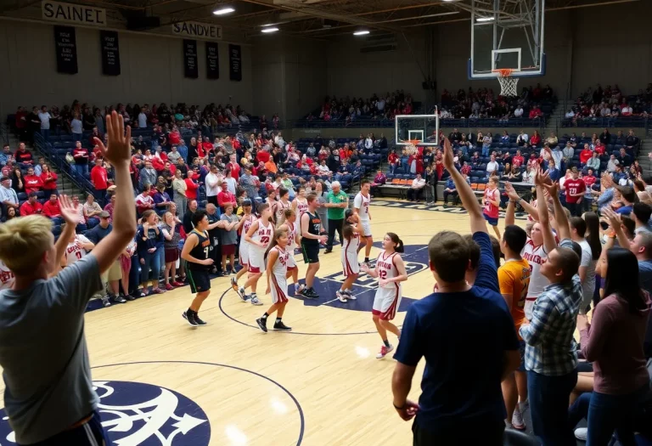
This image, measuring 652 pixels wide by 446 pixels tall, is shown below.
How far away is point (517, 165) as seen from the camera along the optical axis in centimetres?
2130

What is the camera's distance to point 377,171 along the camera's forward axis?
2641cm

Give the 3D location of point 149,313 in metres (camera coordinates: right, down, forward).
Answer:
(-2.94, 1.50, 9.76)

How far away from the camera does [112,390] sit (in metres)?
6.69

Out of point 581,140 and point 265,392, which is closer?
point 265,392

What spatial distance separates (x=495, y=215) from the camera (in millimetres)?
13547

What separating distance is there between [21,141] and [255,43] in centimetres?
1475

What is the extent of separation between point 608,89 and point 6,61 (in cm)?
2375

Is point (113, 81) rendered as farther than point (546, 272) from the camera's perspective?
Yes

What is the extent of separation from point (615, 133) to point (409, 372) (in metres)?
23.5

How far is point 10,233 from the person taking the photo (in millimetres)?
2186

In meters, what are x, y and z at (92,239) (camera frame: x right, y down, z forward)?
(-3.94, 0.27, 9.91)

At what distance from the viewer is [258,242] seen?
32.3ft

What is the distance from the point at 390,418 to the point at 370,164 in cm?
2081

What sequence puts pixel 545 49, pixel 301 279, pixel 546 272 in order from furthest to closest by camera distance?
pixel 545 49 > pixel 301 279 > pixel 546 272

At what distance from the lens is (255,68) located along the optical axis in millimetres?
31172

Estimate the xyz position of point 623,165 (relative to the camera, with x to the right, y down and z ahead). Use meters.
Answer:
(10.16, -1.97, 20.00)

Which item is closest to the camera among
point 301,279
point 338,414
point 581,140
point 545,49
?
point 338,414

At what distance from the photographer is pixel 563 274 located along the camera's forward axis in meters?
3.74

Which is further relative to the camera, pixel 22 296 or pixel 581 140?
pixel 581 140

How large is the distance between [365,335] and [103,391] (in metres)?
3.54

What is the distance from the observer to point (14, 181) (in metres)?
14.2

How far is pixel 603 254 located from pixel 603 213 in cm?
119
